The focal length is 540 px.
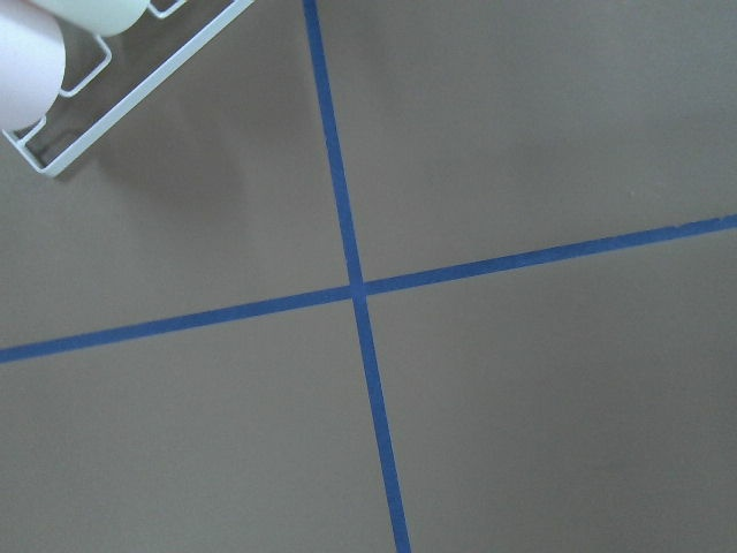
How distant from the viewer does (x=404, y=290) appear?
382 mm

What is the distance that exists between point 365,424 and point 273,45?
281 mm

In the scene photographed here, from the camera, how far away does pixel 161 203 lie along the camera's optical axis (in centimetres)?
38.5

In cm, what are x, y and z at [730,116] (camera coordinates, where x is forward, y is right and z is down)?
(38.8, 26.3, -11.8)

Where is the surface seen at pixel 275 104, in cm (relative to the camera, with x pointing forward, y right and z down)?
(38.7, -6.7, -12.7)

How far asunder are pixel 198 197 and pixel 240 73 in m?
0.095

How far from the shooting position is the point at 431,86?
15.29 inches

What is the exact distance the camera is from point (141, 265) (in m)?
0.383

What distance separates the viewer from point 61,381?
0.380 m

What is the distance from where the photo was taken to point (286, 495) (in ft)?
1.232

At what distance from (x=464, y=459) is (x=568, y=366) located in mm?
98

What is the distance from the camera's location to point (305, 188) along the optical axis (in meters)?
0.385

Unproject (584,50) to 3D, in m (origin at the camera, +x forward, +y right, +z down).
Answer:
(0.390, 0.157, -0.167)

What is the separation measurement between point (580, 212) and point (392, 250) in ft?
0.453

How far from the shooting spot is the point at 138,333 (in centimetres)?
38.1

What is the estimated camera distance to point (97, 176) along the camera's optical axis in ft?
1.264

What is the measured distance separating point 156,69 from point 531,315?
1.055 ft

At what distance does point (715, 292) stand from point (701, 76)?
157 millimetres
